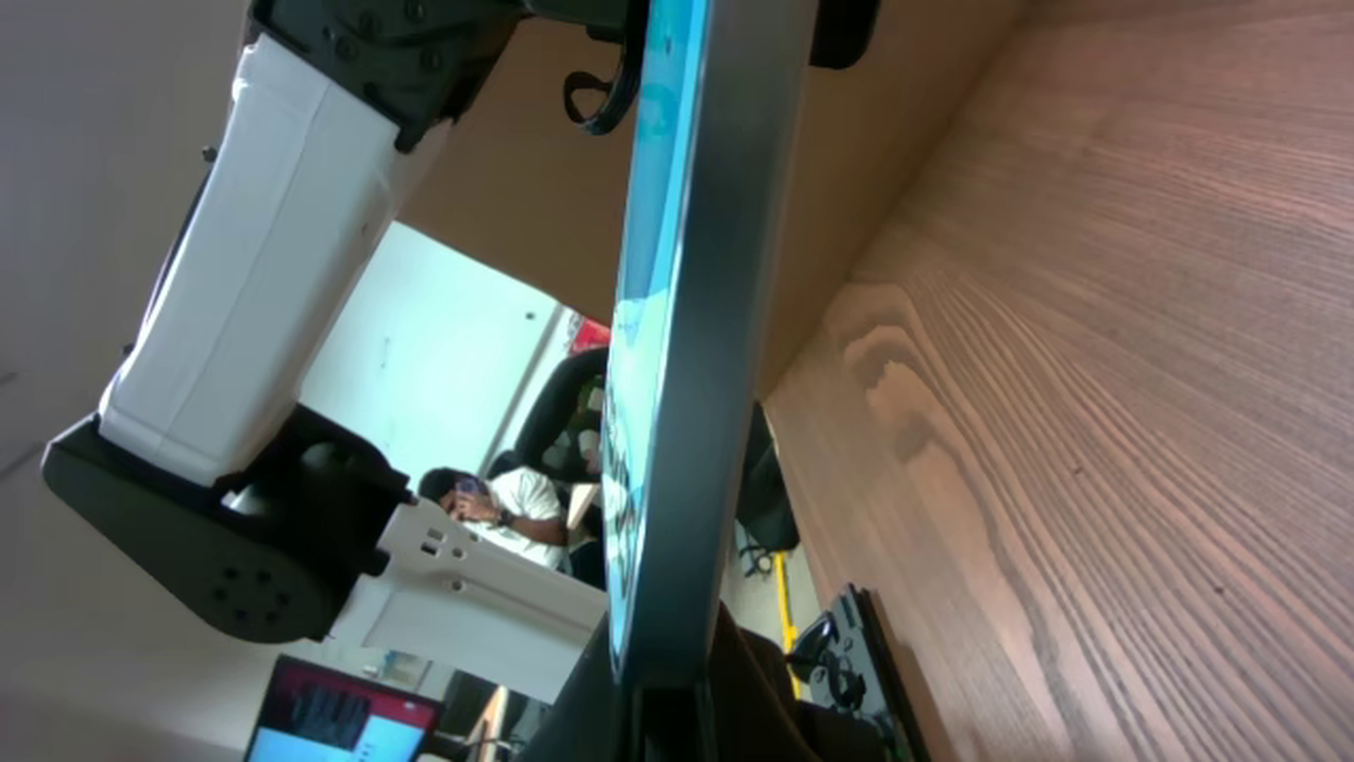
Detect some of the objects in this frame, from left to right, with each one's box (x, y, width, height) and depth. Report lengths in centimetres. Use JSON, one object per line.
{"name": "computer monitor", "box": [245, 656, 195, 106], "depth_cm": 142.9}
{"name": "cardboard box", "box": [402, 0, 622, 392], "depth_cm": 80.5}

